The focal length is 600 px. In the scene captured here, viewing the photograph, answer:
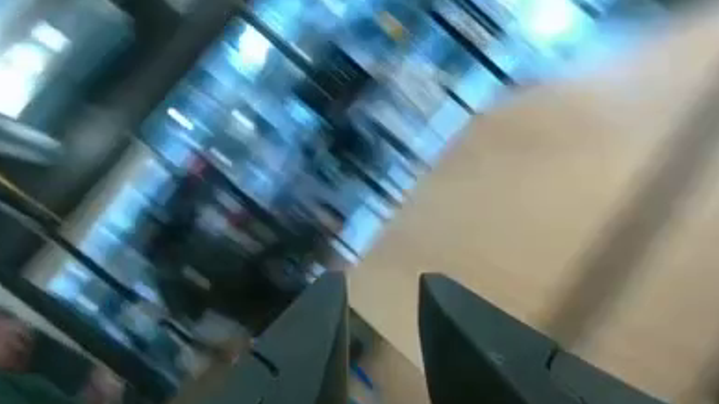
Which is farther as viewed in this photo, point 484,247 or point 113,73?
point 113,73

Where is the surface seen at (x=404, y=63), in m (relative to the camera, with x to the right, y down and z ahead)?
(0.249, -0.770, 3.364)

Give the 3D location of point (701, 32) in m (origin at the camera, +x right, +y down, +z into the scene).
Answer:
(0.152, -0.075, 0.271)

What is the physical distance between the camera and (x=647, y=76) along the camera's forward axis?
0.285 meters

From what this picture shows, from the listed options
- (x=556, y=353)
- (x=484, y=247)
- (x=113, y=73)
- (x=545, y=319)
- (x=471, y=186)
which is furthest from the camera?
(x=113, y=73)

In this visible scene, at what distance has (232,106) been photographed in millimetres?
3264

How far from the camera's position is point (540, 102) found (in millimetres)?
397

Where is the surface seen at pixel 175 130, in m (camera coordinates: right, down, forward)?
(-1.000, -0.388, 3.228)

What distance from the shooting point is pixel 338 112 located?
10.931 ft

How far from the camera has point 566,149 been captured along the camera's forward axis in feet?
1.002

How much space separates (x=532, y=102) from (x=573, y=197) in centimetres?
16.5

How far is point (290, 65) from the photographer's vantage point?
330.0cm

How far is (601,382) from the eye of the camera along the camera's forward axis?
2.76 inches

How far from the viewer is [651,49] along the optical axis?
0.309 meters

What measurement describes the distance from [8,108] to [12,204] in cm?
49.1

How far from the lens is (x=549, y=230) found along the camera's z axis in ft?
0.850

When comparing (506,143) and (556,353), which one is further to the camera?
(506,143)

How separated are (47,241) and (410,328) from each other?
10.382 ft

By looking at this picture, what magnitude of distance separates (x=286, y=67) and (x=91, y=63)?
1.038 m

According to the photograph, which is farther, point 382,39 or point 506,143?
point 382,39

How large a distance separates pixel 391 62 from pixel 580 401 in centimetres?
338.9

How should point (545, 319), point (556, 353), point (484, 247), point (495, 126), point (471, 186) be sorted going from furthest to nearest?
point (495, 126), point (471, 186), point (484, 247), point (545, 319), point (556, 353)

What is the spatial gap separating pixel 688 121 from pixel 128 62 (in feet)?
10.964
